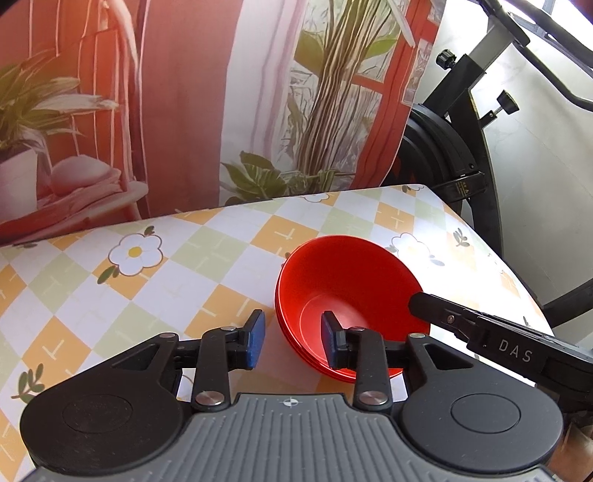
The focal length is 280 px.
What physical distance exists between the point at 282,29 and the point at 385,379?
0.382 metres

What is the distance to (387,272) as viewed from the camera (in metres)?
0.209

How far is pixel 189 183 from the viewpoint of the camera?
396mm

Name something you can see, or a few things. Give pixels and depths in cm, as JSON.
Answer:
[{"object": "black exercise bike", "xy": [456, 156], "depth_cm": 53.3}, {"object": "printed backdrop", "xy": [178, 104], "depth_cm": 29.4}, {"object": "flower-patterned tablecloth", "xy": [156, 282], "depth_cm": 22.5}]

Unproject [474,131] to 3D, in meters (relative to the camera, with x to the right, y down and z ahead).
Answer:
(0.417, -0.268, 0.485)

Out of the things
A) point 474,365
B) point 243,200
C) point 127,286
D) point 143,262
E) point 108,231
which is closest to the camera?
point 474,365

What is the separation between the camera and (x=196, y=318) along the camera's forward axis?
8.37 inches

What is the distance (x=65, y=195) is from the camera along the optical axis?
277mm

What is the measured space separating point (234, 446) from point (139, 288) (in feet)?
0.694

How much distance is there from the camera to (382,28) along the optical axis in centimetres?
31.8

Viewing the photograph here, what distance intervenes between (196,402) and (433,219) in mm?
410

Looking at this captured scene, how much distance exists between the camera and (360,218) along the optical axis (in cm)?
34.2

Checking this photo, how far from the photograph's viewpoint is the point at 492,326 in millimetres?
121

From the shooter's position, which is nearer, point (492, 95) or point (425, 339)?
point (425, 339)

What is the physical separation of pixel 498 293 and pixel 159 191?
52.0 centimetres

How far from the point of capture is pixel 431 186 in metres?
0.616

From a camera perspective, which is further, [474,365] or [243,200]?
[243,200]

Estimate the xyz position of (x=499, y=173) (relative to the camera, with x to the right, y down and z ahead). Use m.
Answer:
(0.671, -0.243, 0.678)
